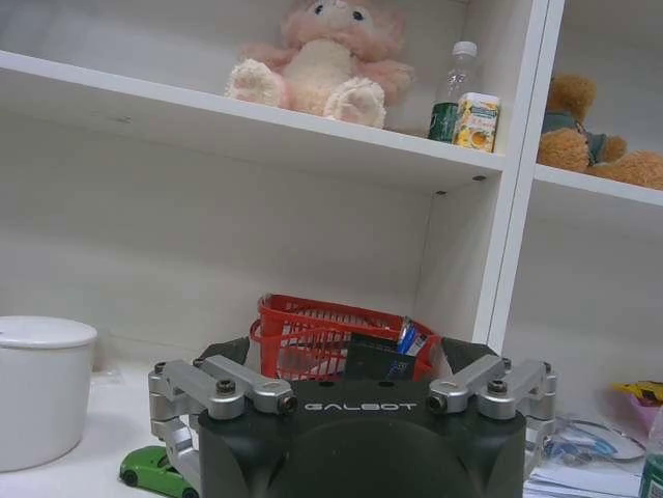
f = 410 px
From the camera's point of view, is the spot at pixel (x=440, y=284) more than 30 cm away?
yes
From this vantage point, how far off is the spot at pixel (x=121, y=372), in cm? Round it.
52 cm
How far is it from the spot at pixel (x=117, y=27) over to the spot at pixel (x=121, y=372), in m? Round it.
0.55 m
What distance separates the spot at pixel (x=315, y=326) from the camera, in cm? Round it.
51 cm
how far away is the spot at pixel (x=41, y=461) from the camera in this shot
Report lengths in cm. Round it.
31 cm
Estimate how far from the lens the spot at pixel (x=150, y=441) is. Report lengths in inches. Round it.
15 in
